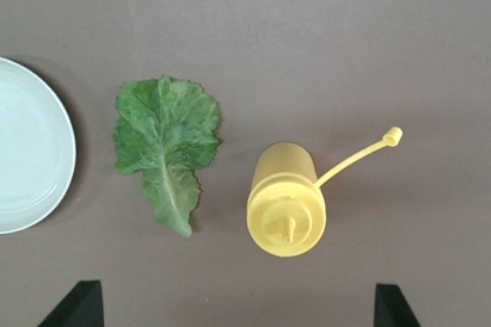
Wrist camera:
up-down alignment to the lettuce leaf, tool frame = 11mm up
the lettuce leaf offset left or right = 104mm to the left
